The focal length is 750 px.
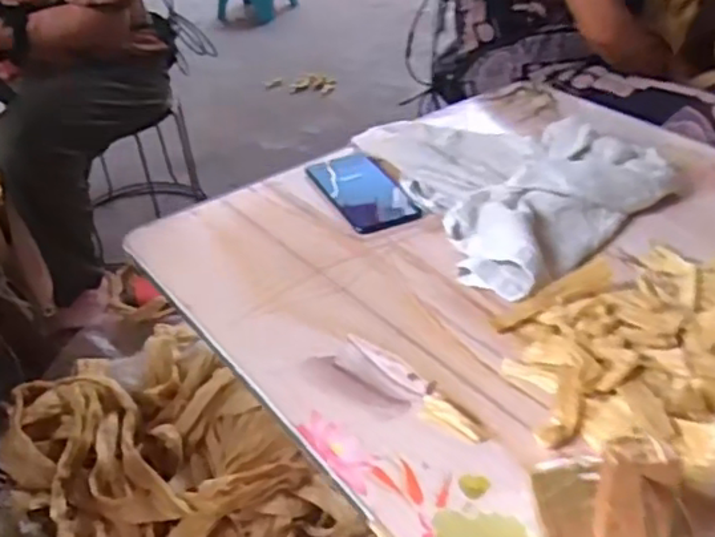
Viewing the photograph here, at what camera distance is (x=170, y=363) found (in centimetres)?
112.1

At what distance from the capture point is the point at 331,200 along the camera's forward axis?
2.572 feet

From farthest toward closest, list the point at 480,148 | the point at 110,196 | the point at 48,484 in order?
the point at 110,196
the point at 48,484
the point at 480,148

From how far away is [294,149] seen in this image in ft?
6.394

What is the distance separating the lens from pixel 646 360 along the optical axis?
0.542 metres

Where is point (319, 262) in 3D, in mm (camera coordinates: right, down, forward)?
(-35, -5, 689)

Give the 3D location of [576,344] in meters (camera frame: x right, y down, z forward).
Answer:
(0.163, 0.057, 0.558)

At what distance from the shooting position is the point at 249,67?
2264 mm

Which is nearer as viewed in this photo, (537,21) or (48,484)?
(48,484)

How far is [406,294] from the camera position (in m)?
0.657

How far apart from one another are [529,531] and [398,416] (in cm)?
12.2

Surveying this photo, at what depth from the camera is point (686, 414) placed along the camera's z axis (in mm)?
510

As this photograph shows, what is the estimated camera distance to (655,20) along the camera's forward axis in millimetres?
1330

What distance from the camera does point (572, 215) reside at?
2.279 ft

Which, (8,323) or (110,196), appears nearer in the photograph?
(8,323)

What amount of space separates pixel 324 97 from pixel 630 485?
6.069 ft

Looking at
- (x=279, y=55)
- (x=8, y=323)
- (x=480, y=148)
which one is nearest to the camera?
(x=480, y=148)

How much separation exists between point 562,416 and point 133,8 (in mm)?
1081

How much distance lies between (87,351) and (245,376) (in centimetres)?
80.6

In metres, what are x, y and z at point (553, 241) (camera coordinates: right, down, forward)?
(0.175, -0.024, 0.669)

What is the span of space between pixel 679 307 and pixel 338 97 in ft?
5.371

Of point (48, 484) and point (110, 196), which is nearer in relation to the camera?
point (48, 484)

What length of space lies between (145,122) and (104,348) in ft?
1.340
